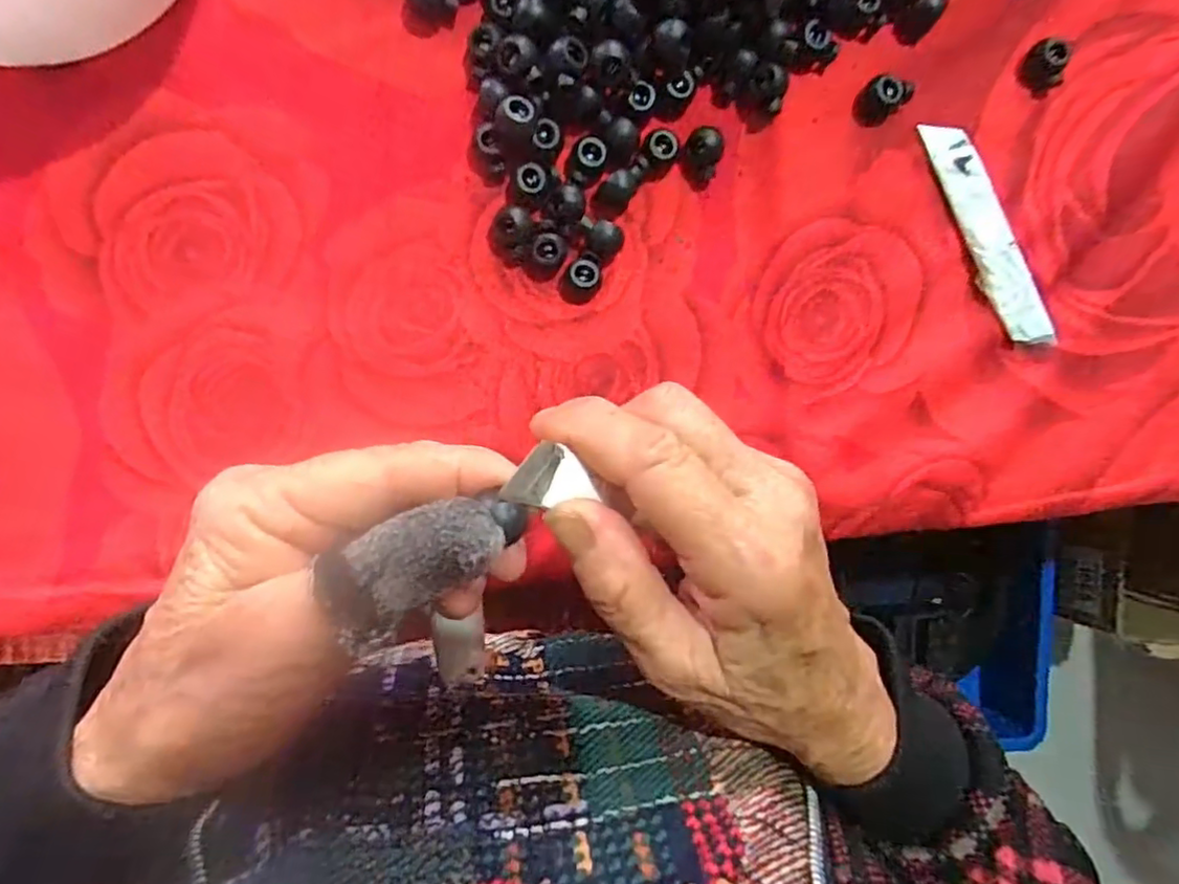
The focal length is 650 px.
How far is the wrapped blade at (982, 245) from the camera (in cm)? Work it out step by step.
Edge pixels: (937, 126), (1033, 345)
Physical size ≈ 10.2 cm
Apparent size = √((1033 − 937)² + (345 − 126)²) = 239 px
Distance = focal length × physical size ÷ apparent size = 650 × 10.2 ÷ 239 = 27.7 cm
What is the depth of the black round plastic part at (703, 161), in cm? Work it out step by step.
Edge pixels: (716, 127), (692, 185)
Physical size ≈ 2.6 cm
Apparent size = √((716 − 692)² + (185 − 127)²) = 63 px
Distance = focal length × physical size ÷ apparent size = 650 × 2.6 ÷ 63 = 26.8 cm
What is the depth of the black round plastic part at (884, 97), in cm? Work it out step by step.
Edge pixels: (858, 123), (905, 80)
Physical size ≈ 2.7 cm
Apparent size = √((905 − 858)² + (123 − 80)²) = 64 px
Distance = focal length × physical size ÷ apparent size = 650 × 2.7 ÷ 64 = 27.4 cm
